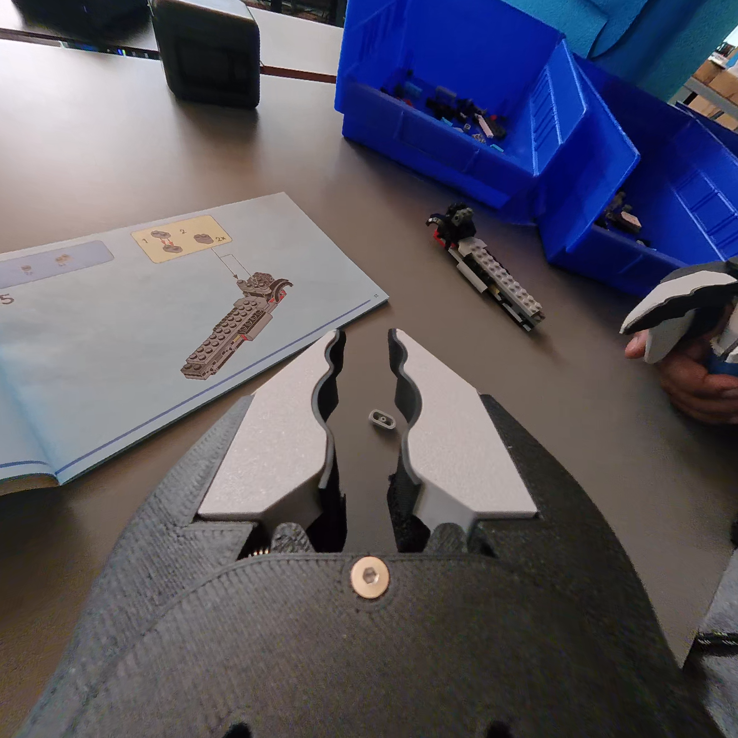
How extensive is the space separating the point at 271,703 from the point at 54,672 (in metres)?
0.124

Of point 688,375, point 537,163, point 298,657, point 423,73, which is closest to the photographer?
point 298,657

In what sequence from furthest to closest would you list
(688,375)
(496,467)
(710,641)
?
1. (688,375)
2. (710,641)
3. (496,467)

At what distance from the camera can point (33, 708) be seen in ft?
0.309

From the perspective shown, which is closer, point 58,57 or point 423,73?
point 58,57

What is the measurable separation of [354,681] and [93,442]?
14.8cm

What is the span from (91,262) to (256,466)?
0.594 ft

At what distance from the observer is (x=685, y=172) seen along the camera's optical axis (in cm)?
39.8

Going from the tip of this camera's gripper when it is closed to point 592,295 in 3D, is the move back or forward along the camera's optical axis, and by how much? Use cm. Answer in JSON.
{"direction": "forward", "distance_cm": 16.5}

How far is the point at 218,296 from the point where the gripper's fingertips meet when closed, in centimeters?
10.0

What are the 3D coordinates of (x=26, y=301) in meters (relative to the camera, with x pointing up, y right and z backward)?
(0.033, -0.168, -0.152)

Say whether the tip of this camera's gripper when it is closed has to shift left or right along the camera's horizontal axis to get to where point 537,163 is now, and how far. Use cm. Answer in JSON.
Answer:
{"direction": "right", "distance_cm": 16.5}

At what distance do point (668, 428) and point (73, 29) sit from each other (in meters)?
0.614

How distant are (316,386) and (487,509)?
0.059m

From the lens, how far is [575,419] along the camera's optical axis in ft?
0.743

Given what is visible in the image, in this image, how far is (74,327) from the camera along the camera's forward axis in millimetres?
153

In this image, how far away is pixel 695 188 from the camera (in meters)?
0.380

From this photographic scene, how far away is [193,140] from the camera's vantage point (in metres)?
0.249

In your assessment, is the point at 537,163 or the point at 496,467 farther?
the point at 537,163

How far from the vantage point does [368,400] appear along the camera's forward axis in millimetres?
184

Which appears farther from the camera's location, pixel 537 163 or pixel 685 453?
pixel 537 163

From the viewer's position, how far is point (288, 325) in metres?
0.191

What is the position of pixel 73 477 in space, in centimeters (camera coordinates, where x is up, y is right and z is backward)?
(-4.4, -12.0, -12.5)

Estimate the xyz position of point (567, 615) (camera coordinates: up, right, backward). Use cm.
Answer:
(-3.7, 2.9, -4.6)

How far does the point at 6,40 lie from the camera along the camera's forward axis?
0.785 ft

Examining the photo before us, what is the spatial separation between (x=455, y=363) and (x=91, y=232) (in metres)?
0.240

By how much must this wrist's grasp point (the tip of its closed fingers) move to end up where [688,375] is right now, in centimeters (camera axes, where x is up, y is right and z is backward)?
(-2.1, 24.4, -8.5)
